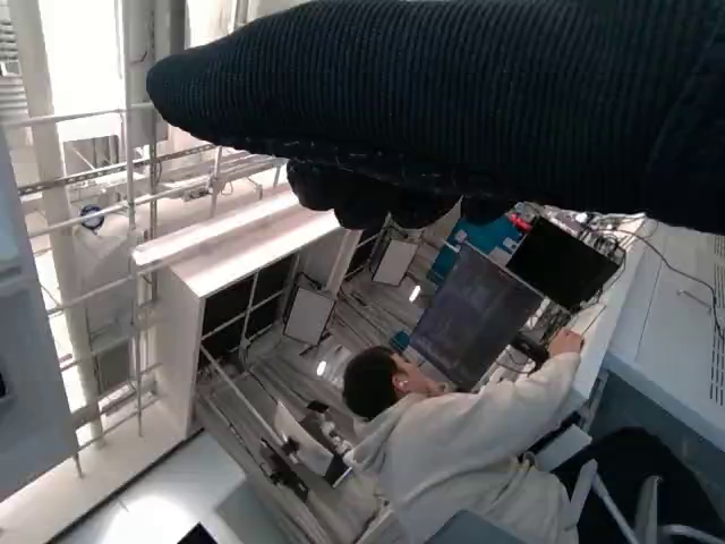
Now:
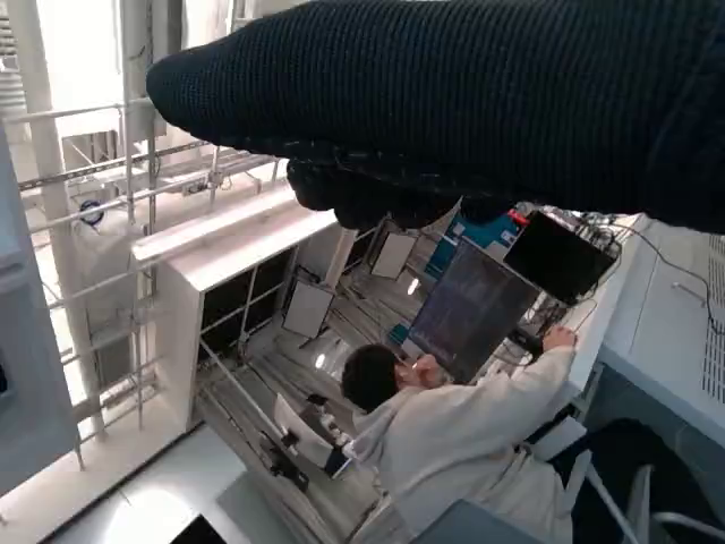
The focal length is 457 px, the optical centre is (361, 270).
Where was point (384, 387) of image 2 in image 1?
[385, 394]
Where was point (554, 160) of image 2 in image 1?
on the gripper
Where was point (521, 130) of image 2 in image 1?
on the gripper
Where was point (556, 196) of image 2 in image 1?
on the gripper
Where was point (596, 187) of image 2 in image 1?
on the gripper
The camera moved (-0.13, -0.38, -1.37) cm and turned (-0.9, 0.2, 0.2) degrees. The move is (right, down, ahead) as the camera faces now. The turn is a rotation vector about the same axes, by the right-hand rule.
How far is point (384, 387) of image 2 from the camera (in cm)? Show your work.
Same point in image 1: (385, 394)
Lens distortion: small
Corrected for the turn = (385, 394) rotated by (0.9, -0.2, -0.2) degrees = (384, 386)
Disparity in y = 386 - 387 = -1 px, too small to triangulate
Estimated depth: about 119.7 cm
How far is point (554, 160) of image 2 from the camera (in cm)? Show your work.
Same point in image 1: it moves with the camera, so can't triangulate
Estimated depth: about 5.9 cm
